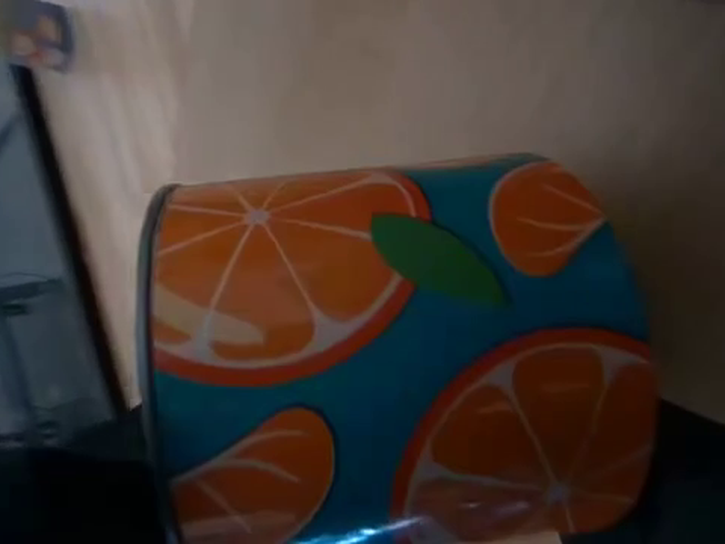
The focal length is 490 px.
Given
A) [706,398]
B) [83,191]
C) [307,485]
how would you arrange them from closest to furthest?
[307,485]
[706,398]
[83,191]

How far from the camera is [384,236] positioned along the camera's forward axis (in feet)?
0.218

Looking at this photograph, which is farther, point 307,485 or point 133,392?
point 133,392

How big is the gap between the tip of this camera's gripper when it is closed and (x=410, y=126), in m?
0.064

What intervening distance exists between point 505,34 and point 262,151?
0.083m

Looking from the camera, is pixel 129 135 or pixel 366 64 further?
pixel 129 135

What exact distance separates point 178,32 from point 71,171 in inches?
9.57

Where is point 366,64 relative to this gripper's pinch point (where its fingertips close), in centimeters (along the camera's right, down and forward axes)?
(-0.6, -7.8, 2.7)

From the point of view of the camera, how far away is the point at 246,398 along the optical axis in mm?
59

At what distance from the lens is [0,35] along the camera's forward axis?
45.4 centimetres

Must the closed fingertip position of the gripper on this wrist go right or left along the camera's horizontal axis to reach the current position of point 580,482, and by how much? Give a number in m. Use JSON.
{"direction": "right", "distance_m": 0.022}

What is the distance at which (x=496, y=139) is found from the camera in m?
0.120

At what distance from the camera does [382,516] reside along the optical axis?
0.063m

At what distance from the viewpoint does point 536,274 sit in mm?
67

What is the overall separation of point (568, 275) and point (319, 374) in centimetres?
3.6

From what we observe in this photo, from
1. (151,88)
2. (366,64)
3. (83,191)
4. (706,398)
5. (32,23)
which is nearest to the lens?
(706,398)

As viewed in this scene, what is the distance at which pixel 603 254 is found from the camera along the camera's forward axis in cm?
6.9

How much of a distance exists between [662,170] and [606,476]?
6.6 cm

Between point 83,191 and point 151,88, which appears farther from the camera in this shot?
point 83,191

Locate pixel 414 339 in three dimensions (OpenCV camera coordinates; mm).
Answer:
(7, 9, 63)

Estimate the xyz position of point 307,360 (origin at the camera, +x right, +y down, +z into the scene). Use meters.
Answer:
(-0.007, 0.011, 0.060)

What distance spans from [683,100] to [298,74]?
0.102 meters

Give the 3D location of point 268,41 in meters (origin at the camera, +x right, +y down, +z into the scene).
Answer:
(-0.030, -0.074, 0.156)

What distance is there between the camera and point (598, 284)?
0.068 metres

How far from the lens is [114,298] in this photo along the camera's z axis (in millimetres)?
530

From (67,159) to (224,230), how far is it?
58.7 centimetres

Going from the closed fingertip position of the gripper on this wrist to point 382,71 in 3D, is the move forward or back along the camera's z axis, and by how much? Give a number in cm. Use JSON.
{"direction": "forward", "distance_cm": 2.4}
